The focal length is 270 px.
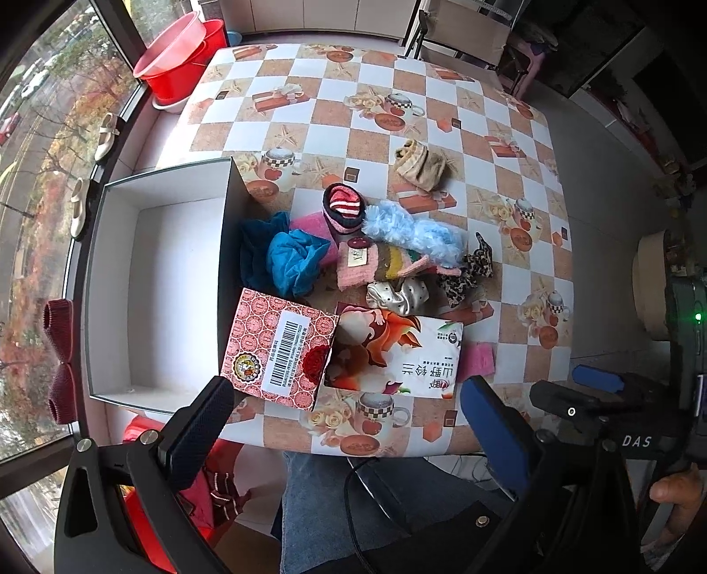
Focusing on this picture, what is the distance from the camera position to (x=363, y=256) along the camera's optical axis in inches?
12.35

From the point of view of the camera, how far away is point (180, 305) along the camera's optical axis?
32.3 cm

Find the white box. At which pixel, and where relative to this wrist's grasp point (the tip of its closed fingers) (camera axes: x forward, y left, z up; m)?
[167, 273], offset (0.194, 0.254, 0.074)

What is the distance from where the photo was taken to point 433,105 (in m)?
0.39

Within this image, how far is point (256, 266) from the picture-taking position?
0.30 meters

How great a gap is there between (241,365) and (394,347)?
16.1 centimetres

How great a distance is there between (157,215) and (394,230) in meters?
0.35

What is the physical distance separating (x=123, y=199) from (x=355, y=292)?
375 millimetres

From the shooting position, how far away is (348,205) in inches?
11.78

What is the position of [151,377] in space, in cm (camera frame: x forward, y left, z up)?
(30.8, 28.4, -11.0)

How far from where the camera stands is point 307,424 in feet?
1.06

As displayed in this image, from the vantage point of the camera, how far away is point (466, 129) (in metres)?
0.39

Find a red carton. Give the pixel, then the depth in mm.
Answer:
[277,348], 191 mm

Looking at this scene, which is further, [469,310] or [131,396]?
[469,310]

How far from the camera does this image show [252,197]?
348 millimetres

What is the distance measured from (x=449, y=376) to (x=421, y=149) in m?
0.31

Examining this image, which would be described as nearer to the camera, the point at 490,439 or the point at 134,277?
the point at 490,439

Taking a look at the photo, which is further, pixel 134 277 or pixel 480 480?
pixel 480 480

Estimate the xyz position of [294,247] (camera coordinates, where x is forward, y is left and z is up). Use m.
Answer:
(0.283, 0.056, 0.058)
